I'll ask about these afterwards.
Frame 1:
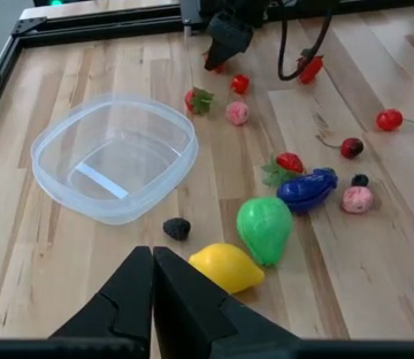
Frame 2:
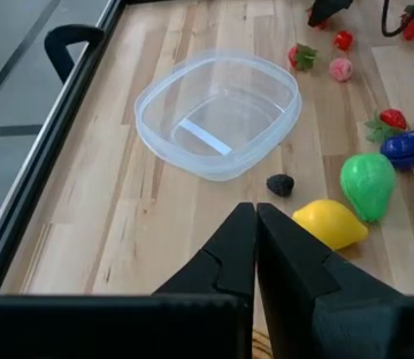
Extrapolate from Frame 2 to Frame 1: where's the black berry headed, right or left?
left

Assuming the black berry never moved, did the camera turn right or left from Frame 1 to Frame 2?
left

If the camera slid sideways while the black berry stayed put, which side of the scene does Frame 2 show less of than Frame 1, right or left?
right

